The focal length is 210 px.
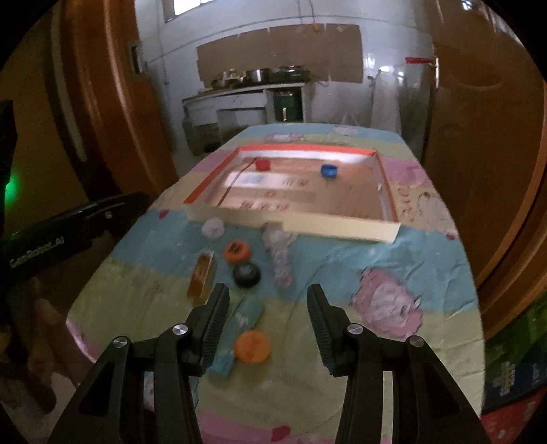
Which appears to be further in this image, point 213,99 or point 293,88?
point 213,99

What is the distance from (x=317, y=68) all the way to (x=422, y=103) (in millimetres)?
1105

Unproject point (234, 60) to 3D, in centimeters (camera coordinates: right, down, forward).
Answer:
(-38.6, -186.7, 168.7)

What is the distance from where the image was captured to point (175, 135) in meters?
2.507

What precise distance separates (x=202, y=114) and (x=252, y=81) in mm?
605

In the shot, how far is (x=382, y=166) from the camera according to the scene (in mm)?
315

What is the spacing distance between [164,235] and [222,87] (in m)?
1.869

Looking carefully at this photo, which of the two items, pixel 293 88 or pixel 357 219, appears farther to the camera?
pixel 293 88

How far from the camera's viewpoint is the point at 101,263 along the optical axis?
0.267 meters

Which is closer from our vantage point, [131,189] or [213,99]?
[131,189]

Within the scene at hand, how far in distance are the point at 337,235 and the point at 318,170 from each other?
0.564ft

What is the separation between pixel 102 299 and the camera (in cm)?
21.5

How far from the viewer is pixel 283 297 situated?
0.662ft

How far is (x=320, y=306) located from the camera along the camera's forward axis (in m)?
0.094

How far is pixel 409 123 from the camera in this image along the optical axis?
120.7 cm

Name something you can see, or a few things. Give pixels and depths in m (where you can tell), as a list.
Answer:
- shallow cardboard tray (335, 230): 0.242 m
- red cap (262, 165): 0.396 m
- white cap (213, 227): 0.280 m
- blue cap (329, 170): 0.339 m
- orange ring cap (237, 251)
- light blue block (239, 328): 0.173 m

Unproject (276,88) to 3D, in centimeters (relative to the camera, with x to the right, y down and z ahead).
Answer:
(5.6, -124.5, 149.4)

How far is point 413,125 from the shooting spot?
3.790 ft
